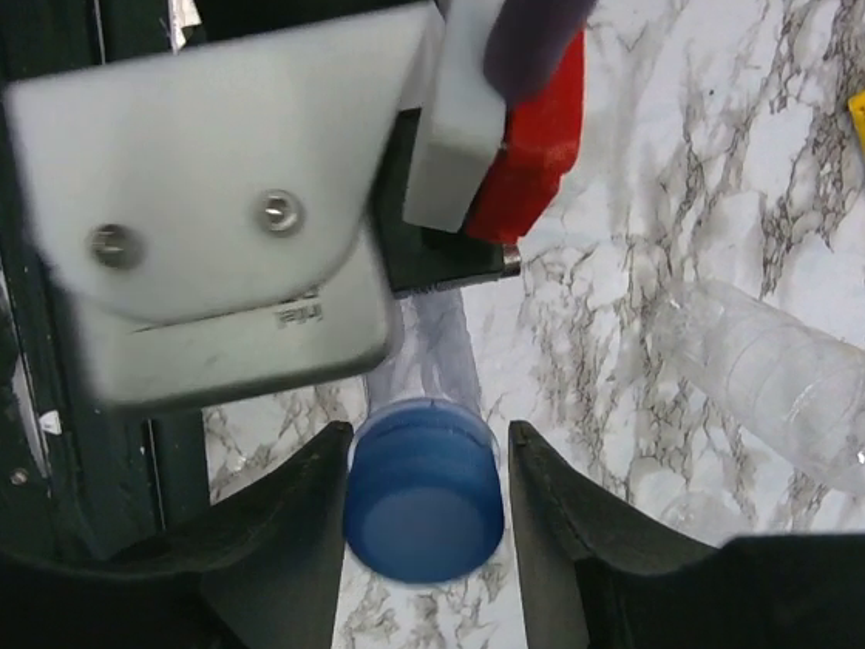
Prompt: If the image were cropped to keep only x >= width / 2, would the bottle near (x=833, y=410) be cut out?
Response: no

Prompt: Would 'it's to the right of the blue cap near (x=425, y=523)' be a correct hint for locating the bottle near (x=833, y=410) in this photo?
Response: yes

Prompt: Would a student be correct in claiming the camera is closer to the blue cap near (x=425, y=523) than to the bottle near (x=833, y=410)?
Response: yes

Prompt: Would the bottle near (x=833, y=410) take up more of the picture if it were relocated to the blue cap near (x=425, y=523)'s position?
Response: yes

